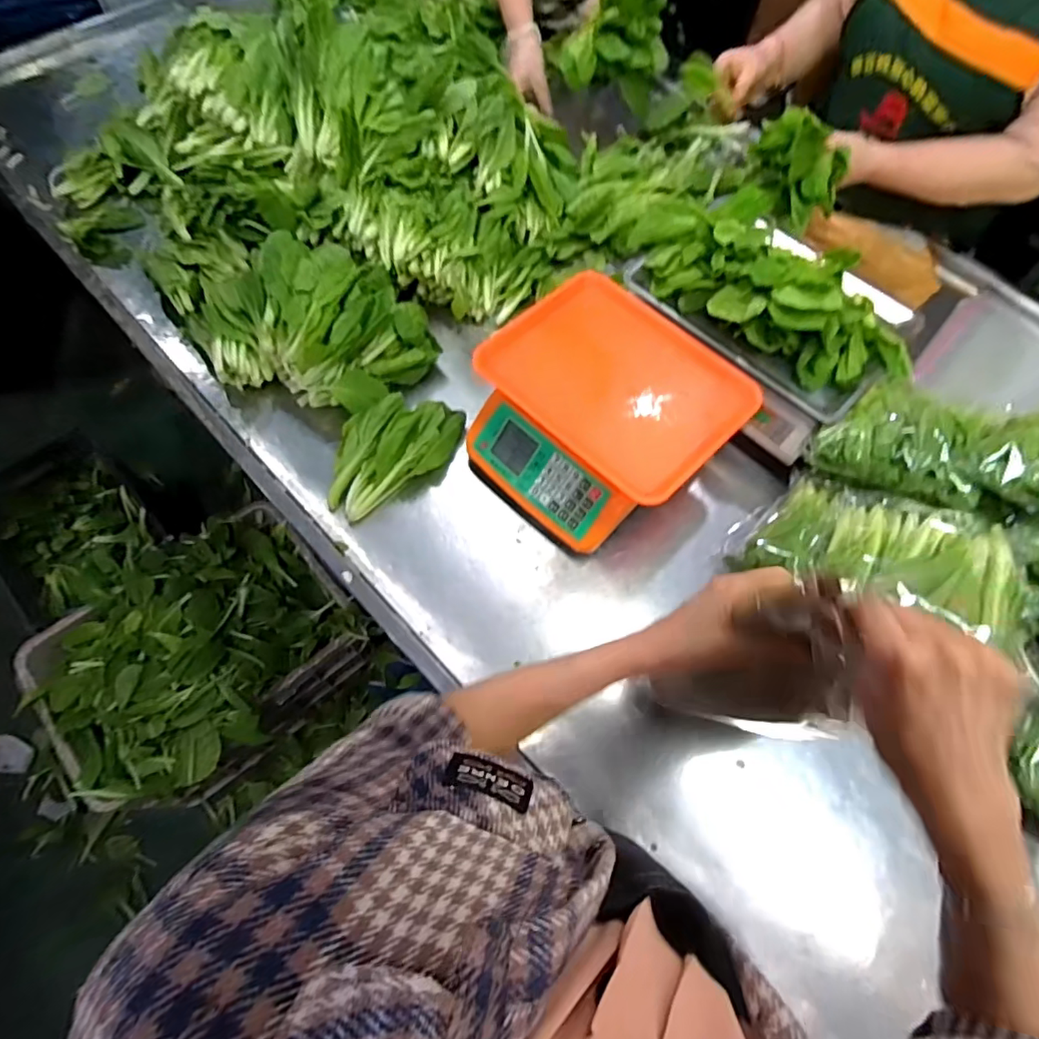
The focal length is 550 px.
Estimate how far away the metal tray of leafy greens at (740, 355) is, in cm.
71.5
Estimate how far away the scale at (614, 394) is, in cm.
71.8
